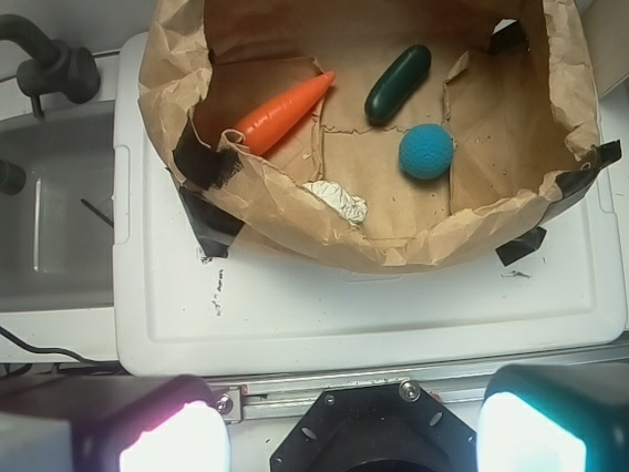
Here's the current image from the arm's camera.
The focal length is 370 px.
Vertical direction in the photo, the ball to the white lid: down.
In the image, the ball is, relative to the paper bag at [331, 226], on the right.
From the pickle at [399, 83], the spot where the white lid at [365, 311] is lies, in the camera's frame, 1.0 inches to the left, 7.0 inches down and 0.2 inches forward.
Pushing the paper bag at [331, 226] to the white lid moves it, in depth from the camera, farther
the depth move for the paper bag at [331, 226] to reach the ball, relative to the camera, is farther
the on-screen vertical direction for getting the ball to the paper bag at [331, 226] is down
